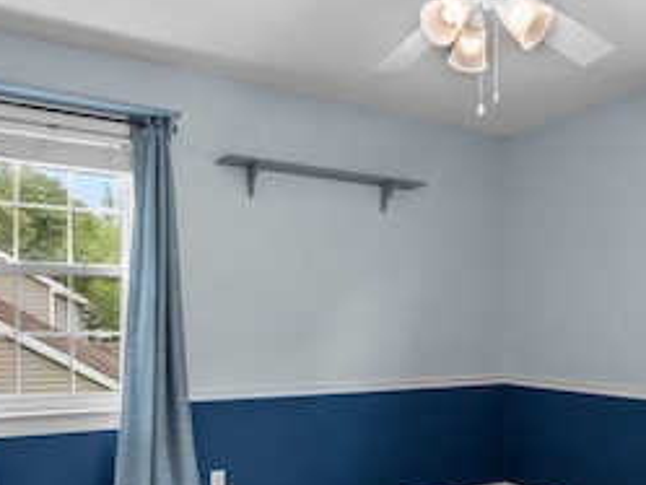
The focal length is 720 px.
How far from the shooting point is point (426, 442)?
14.4ft

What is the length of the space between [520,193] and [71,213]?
281cm

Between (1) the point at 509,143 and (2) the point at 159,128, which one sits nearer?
(2) the point at 159,128

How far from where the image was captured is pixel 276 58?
3.73 metres

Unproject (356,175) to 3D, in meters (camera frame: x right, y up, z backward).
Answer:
(0.22, 0.37, -4.34)

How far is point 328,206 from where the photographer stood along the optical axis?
4.28 metres

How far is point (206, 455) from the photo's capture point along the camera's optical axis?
3730 mm

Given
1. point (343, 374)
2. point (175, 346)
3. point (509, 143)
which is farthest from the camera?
point (509, 143)

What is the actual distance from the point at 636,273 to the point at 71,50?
3140 millimetres

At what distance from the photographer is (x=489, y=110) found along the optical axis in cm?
439

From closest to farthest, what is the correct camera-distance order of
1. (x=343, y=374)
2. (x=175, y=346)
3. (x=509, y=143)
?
(x=175, y=346), (x=343, y=374), (x=509, y=143)

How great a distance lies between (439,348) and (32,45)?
2802 mm

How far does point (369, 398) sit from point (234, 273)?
1.12 meters

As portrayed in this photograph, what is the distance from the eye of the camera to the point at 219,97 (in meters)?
4.01

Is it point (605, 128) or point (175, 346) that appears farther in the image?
point (605, 128)

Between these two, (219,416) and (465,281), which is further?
(465,281)

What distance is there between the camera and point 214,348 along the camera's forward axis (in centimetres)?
384

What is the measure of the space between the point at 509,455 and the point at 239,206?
8.04ft

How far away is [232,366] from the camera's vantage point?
388 cm

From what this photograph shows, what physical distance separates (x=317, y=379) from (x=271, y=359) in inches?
12.7

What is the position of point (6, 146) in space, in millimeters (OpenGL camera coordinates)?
(-1417, 403, -3473)

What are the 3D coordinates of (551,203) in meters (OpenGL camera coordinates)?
(1.47, 0.23, -4.55)

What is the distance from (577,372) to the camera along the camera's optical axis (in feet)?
13.9
